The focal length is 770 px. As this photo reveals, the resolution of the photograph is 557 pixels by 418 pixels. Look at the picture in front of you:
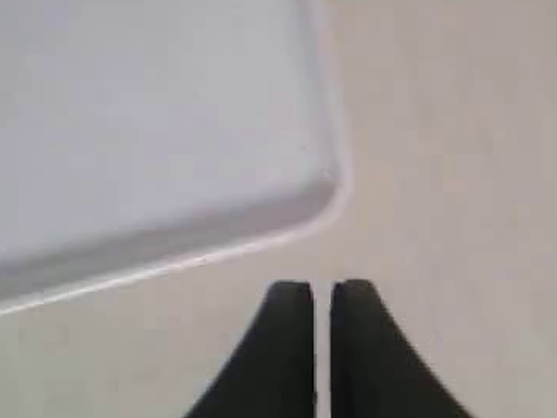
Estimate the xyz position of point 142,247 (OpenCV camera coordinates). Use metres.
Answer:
(-0.061, 0.017, 0.357)

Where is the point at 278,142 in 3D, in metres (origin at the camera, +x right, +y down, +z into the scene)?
(0.000, -0.031, 0.363)

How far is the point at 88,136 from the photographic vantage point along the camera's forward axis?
348 millimetres

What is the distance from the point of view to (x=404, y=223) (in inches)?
14.94

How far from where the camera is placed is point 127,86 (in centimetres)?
34.9

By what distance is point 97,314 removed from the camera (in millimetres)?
357

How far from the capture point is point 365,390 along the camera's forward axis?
0.285 feet

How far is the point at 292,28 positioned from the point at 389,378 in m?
0.290

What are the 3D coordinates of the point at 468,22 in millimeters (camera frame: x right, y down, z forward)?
(96, -93, 376)

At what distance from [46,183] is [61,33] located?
67 mm

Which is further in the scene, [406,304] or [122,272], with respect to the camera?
[406,304]

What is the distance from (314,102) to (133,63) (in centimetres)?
8.6

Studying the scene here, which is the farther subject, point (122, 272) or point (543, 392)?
point (543, 392)

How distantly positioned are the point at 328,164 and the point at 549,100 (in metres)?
0.123

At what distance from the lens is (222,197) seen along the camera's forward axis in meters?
0.361

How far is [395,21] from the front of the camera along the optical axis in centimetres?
36.9

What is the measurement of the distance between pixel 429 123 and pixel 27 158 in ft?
0.620

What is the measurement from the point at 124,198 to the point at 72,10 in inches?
3.44

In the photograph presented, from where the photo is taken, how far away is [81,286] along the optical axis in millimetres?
349

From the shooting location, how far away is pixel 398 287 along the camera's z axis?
38.2 cm
